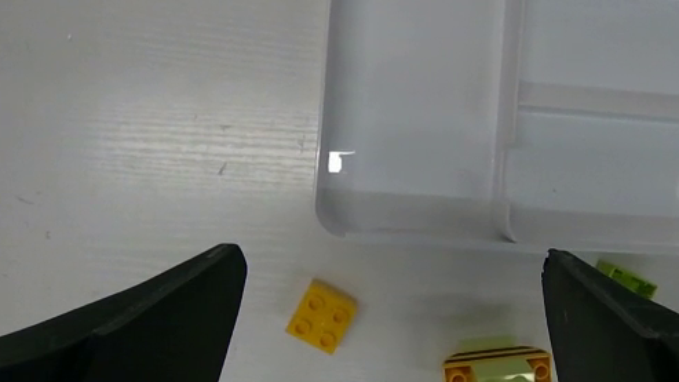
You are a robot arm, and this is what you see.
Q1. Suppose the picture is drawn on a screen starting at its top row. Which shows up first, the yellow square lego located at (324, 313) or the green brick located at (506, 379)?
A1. the yellow square lego

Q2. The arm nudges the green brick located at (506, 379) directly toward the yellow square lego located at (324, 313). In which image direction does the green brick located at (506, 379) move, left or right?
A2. left

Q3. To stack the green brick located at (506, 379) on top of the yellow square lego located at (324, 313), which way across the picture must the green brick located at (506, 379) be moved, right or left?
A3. left

